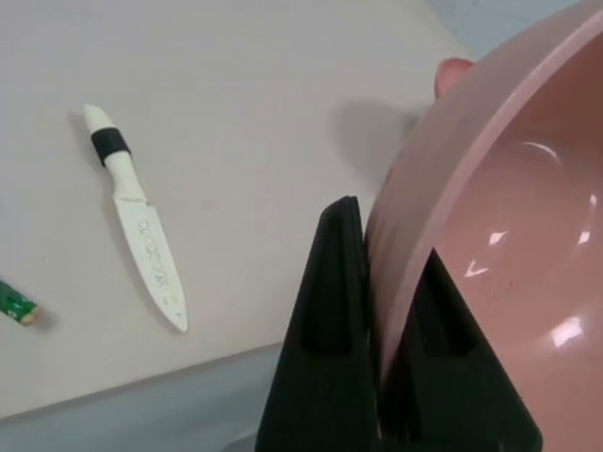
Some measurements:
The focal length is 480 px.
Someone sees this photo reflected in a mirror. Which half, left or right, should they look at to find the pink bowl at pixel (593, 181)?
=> Left
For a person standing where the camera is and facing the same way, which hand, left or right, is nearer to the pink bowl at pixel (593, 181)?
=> Right
